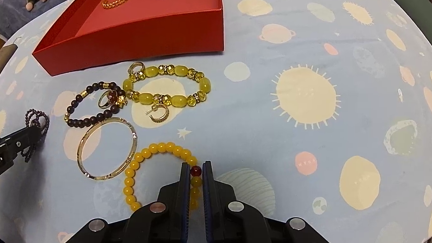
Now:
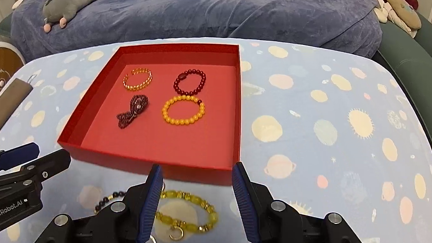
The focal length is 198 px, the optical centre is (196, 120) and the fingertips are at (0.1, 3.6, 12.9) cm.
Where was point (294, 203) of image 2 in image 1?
[304, 67]
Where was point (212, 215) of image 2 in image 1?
[203, 83]
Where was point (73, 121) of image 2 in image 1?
[50, 36]
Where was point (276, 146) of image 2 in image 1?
[268, 18]
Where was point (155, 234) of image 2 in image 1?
[132, 119]
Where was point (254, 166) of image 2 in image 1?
[247, 34]
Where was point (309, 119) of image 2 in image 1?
[299, 1]
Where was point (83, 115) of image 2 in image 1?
[61, 32]
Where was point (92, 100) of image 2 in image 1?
[71, 20]
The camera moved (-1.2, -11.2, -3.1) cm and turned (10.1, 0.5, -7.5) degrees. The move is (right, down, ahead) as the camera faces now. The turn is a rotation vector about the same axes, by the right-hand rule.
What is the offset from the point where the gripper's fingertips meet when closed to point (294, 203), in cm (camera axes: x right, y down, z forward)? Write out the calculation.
Match in image 1: (304, 67)
Lens distortion: too large to triangulate
Depth by eye ≈ 21.0 cm
Right of the camera ≈ 12.2 cm
Down from the camera ≈ 10.3 cm
From the fingertips = (right, down, depth) - fingertips = (12.2, 10.3, 21.0) - (0.1, 3.6, 12.9) = (12.1, 6.7, 8.1) cm
Would closing now pinch that exact spot? no
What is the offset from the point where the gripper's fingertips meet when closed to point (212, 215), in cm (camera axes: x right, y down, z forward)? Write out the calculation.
Match in image 1: (203, 83)
Lens distortion: too large to triangulate
Depth by eye ≈ 20.9 cm
Right of the camera ≈ 1.8 cm
Down from the camera ≈ 11.0 cm
From the fingertips = (right, down, depth) - fingertips = (1.8, 11.0, 20.9) - (0.1, 3.6, 12.9) = (1.7, 7.4, 8.0) cm
Would closing now pinch that exact spot? no
